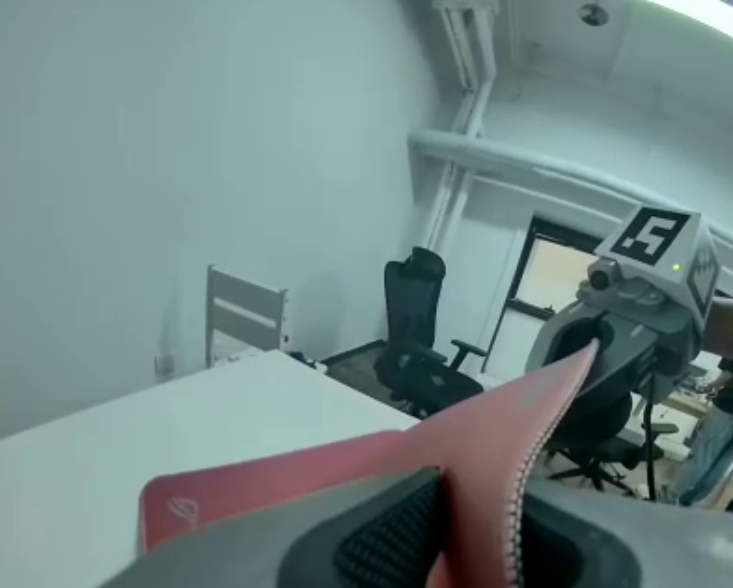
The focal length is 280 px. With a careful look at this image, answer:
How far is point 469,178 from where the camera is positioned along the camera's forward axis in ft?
7.497

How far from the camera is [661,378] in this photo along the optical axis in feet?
0.457

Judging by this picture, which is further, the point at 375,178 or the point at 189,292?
the point at 375,178

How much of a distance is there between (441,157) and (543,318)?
1753 millimetres

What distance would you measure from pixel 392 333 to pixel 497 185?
1827 mm

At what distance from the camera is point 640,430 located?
35.81 inches

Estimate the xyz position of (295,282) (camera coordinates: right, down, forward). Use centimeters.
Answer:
(-42.2, -6.8, 172.8)

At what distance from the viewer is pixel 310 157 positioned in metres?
1.518

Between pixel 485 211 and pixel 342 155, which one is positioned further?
pixel 485 211

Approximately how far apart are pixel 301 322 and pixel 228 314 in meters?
0.858

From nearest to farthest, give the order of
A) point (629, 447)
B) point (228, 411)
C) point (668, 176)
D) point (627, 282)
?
point (627, 282), point (228, 411), point (629, 447), point (668, 176)

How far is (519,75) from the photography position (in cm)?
199.2

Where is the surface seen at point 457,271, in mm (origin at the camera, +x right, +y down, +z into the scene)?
(819, -215, 2470)

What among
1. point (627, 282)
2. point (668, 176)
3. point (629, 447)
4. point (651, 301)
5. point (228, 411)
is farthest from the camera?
point (668, 176)

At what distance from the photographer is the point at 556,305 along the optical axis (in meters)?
2.213

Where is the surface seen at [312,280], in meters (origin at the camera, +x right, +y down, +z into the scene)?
(-0.344, -0.084, 1.842)

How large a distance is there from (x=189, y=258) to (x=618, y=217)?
2814 millimetres

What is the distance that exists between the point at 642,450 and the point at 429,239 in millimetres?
2177

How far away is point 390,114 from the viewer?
190.1cm

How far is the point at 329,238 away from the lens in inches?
72.53

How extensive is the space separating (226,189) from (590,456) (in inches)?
90.97

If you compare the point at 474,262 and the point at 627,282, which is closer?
the point at 627,282

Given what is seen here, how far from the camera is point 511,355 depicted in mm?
2388
